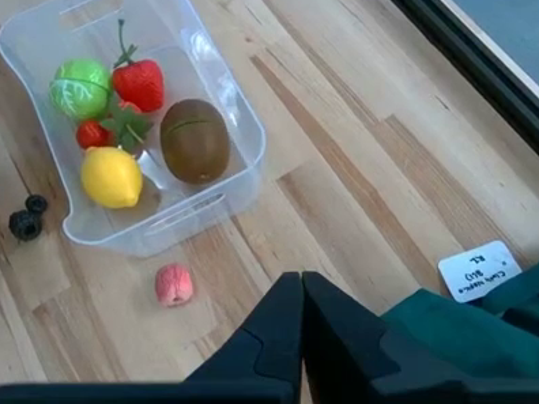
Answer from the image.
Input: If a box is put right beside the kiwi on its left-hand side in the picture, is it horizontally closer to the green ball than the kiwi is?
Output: Yes
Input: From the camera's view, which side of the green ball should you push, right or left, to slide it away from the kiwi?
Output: Right
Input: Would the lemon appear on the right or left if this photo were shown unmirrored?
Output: Left
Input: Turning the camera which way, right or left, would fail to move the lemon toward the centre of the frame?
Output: Right
